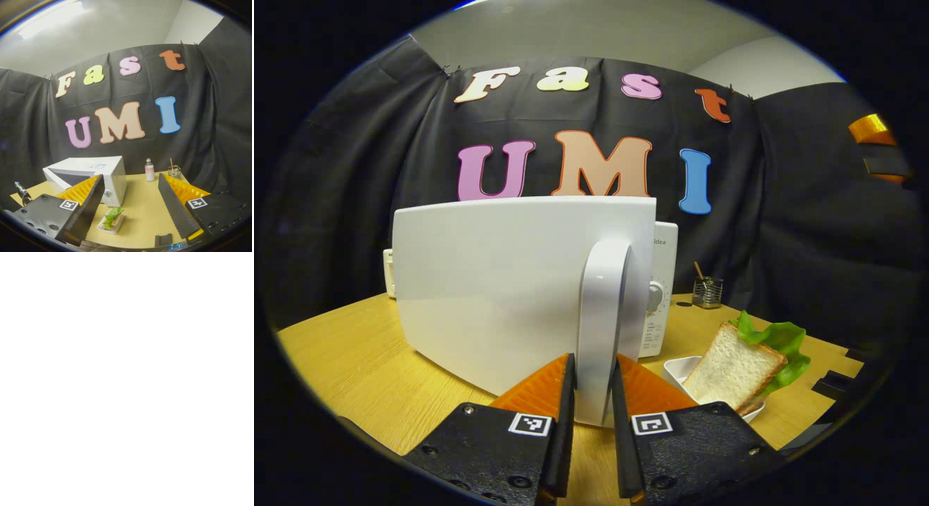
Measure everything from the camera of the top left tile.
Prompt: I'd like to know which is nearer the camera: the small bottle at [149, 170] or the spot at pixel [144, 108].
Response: The small bottle at [149, 170].

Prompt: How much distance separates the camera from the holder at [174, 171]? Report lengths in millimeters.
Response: 657 mm.

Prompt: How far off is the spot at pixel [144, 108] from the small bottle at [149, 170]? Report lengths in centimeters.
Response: 53.0 cm.

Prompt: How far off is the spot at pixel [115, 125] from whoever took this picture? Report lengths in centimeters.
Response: 89.7 cm.

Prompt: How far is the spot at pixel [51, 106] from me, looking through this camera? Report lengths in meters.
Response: 1.064 m.

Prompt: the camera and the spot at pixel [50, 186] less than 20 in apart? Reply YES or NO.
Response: NO.

